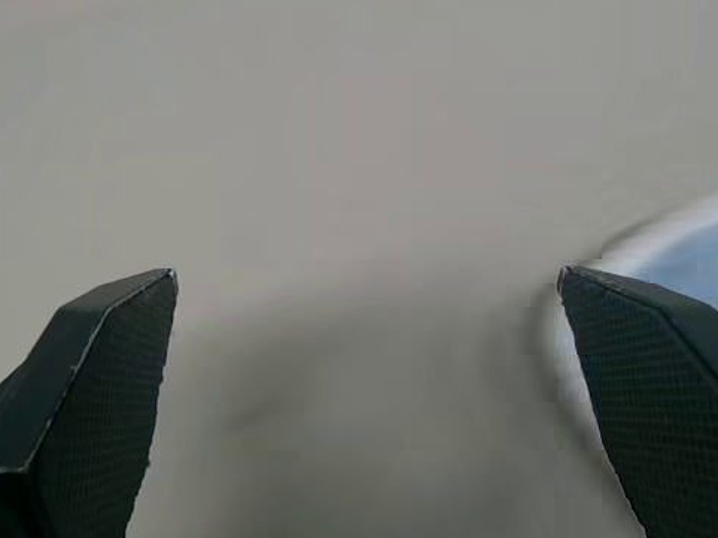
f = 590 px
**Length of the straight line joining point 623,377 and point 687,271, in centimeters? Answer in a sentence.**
Point 623,377 and point 687,271 are 8.0 cm apart.

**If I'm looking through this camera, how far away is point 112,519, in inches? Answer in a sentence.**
The estimated depth of point 112,519 from the camera is 2.8 in.

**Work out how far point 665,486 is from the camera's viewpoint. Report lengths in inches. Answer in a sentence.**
The camera sees point 665,486 at a depth of 3.0 in.

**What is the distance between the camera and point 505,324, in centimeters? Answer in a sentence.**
From the lens, point 505,324 is about 14.9 cm away.

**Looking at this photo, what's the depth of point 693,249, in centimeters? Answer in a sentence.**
The estimated depth of point 693,249 from the camera is 15.5 cm.

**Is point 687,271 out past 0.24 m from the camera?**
No

